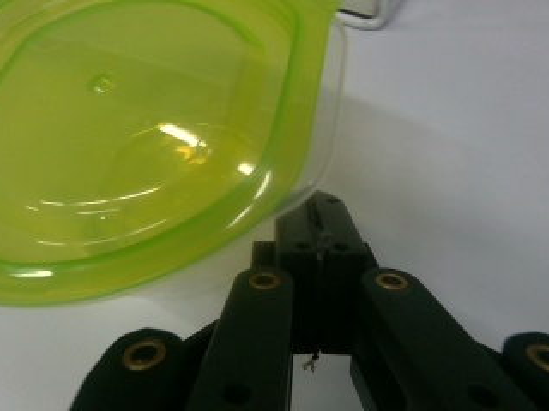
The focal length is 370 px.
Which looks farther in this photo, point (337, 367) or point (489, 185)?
point (489, 185)

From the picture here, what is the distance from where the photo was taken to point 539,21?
167 millimetres

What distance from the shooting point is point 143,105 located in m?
0.149

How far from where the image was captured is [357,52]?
0.554ft

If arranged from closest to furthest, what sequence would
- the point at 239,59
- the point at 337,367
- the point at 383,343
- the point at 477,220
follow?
the point at 383,343 → the point at 337,367 → the point at 477,220 → the point at 239,59

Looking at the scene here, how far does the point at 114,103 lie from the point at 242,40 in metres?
0.061

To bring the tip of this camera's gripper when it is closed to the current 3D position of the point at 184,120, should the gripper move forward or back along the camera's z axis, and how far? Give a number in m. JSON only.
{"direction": "forward", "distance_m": 0.027}

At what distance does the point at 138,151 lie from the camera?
13.6 cm

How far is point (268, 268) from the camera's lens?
0.244 ft

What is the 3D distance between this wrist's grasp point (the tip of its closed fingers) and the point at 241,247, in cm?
2.0

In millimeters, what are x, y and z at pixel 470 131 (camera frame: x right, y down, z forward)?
(76, -29, 145)

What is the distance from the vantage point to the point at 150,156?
0.133 metres

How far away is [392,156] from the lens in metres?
0.142

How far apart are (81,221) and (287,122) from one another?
0.253 feet

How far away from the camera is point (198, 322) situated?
0.341ft

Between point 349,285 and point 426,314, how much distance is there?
0.056ft

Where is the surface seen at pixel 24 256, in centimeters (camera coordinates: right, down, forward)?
(-8.2, 1.7, 12.1)

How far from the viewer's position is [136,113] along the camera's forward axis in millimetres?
147

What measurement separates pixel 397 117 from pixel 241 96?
63 millimetres

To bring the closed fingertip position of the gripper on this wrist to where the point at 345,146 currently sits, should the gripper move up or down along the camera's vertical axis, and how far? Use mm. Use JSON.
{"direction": "up", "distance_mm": 29}

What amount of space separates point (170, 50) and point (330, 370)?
0.142m

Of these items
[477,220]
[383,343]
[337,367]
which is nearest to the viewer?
[383,343]

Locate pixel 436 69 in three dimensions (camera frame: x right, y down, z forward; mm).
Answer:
(70, -59, 160)

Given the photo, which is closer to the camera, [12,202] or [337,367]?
[337,367]

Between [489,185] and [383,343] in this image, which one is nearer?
[383,343]

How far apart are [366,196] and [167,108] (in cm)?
8.3

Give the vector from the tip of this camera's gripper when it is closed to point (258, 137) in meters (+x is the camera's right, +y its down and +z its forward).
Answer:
(-0.013, -0.030, 0.016)
